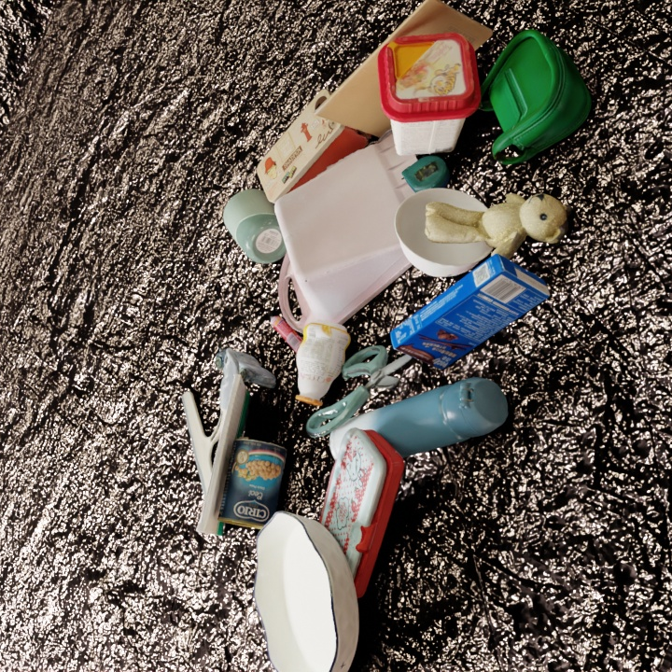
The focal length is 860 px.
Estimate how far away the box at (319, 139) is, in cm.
125.6
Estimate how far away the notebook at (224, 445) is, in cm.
117.5
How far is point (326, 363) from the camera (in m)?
1.087
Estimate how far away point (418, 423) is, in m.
0.917
